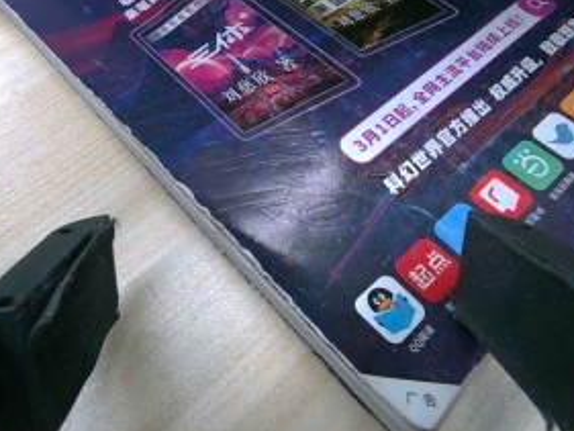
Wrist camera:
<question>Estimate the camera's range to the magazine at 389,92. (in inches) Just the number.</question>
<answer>5.1</answer>
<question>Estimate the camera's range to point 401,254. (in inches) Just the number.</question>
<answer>4.1</answer>
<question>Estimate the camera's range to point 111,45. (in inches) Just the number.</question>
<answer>5.1</answer>
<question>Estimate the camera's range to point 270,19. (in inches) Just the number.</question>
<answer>5.5</answer>
